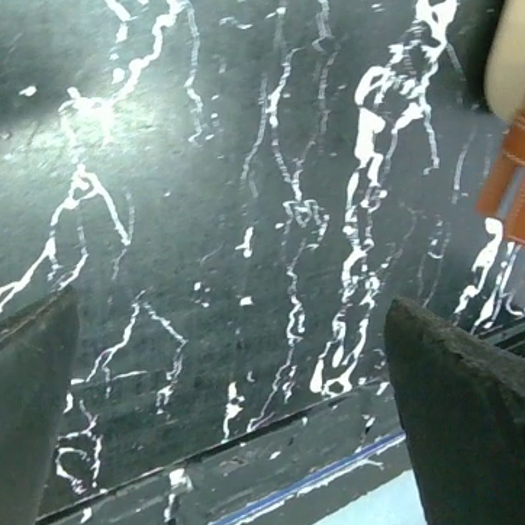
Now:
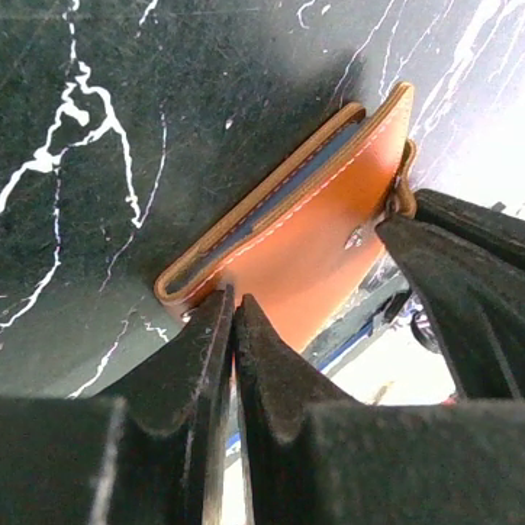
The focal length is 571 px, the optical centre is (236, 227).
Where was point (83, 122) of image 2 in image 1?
[85, 188]
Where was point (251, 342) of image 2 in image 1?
on the gripper
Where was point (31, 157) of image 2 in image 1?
[64, 201]
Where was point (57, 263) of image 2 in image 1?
[85, 255]
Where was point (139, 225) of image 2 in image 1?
[128, 243]
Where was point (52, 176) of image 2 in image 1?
[75, 210]
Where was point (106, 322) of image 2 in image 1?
[122, 302]
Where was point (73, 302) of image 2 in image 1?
[98, 281]
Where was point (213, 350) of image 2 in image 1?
on the gripper
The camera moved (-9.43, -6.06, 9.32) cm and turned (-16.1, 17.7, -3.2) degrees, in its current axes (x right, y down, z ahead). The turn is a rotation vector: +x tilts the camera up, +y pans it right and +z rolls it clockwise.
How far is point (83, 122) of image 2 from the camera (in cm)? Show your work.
Same point in image 1: (85, 188)
Lens distortion: small
Without the rotation = (85, 188) rotated by (16.1, -17.7, 3.2) degrees = (-140, -18)
Shift in x = -140 - 83 = -223 px
Pixels from centre = -140 - 236 = -376 px
Depth = (focal length * move right - pixels from centre * move ahead) / shift = (571 * (-9.43) - (-376) * 9.32) / (-223) = (-5384.53 - (-3504.32)) / (-223) = -1880.21 / (-223) = 8.4 cm
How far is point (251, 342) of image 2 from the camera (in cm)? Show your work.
Same point in image 1: it moves with the camera, so can't triangulate
Estimated depth ≈ 10.5 cm
